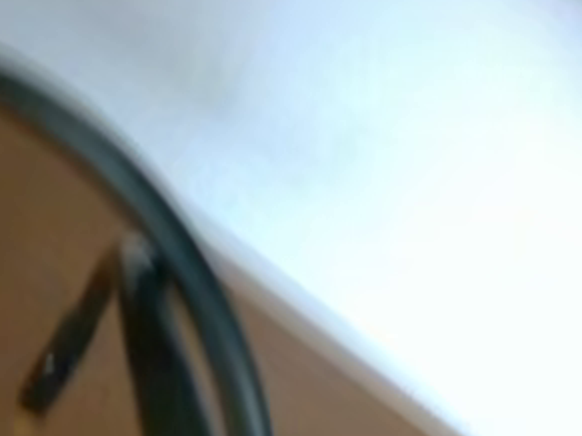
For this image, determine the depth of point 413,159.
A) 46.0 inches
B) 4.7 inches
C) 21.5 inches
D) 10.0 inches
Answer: C)
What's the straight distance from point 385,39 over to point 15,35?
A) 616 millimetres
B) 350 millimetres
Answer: B)
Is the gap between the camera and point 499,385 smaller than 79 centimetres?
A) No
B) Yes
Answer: B)
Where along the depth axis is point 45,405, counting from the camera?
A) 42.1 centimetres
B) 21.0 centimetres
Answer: A)
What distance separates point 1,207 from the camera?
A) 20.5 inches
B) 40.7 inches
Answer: A)
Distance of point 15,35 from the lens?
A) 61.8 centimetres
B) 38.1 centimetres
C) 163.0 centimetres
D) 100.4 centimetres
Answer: A)
